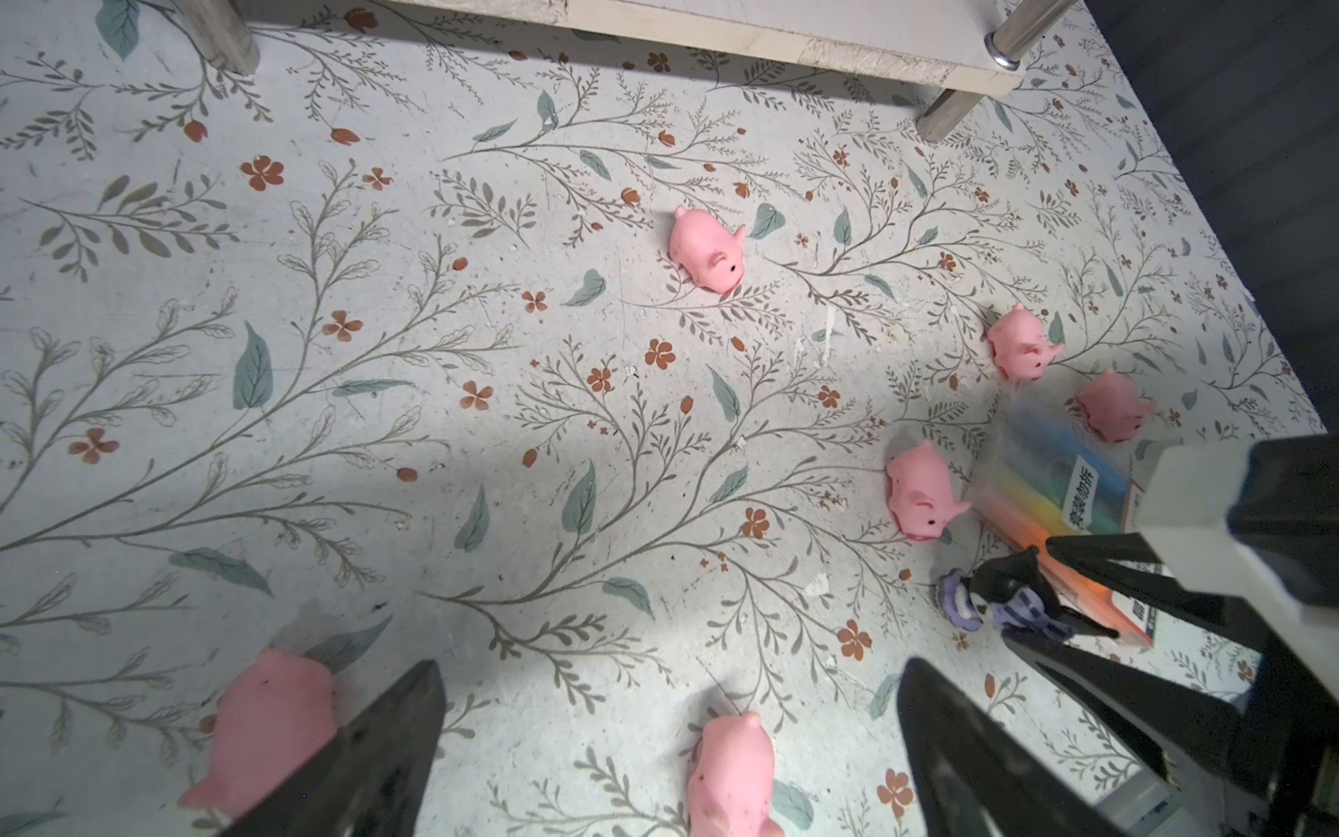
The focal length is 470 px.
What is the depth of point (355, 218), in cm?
22.1
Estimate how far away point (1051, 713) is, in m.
0.261
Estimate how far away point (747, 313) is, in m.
0.277
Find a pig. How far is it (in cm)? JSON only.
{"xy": [704, 248], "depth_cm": 25.0}
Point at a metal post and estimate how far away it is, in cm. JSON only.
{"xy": [1001, 44], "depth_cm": 32.0}
